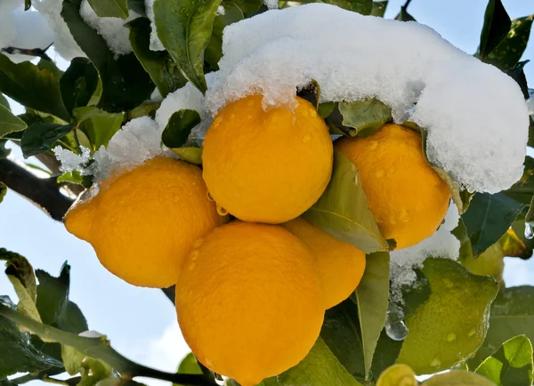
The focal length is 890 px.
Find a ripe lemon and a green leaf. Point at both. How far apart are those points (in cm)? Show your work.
Ripe lemon: pixel (147, 221), depth ≈ 43.0 cm
Green leaf: pixel (373, 302), depth ≈ 45.1 cm
Offset across the image ≈ 12.0 cm
Depth offset = 45.1 − 43.0 = 2.1 cm
Total distance = √(offset across the image² + depth offset²) = √(12.0² + 2.1²) = 12.2 cm
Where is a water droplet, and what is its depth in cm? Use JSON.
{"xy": [395, 323], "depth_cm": 49.9}
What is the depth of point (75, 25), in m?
0.560
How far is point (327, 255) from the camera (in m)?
0.437
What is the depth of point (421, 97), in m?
0.429
